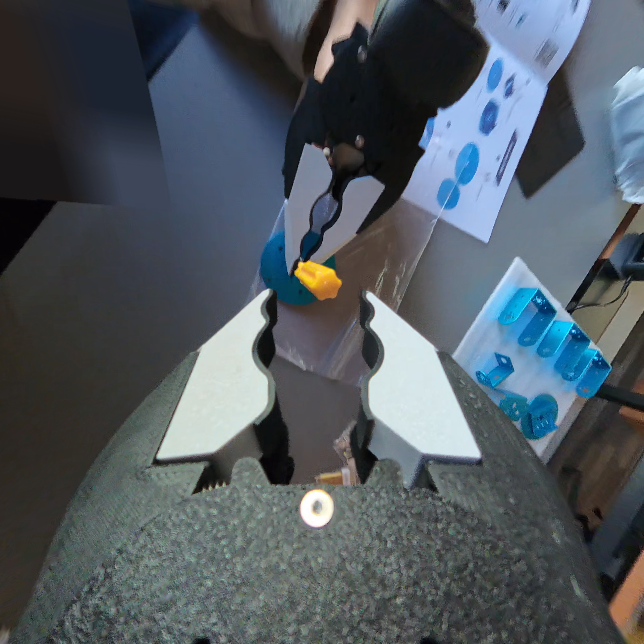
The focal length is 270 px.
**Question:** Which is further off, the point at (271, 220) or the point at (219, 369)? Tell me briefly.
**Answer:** The point at (271, 220) is the farther one.

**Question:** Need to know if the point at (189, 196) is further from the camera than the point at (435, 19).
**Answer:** Yes.

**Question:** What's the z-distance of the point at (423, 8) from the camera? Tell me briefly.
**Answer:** The depth is 8.9 centimeters.

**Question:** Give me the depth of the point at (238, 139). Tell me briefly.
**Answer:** About 25.5 centimeters.

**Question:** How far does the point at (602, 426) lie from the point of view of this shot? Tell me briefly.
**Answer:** Depth: 186.7 centimeters.

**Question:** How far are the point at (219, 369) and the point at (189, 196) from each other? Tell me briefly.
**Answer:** Approximately 22.9 centimeters.

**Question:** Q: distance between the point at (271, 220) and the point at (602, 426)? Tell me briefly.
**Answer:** 267.9 centimeters

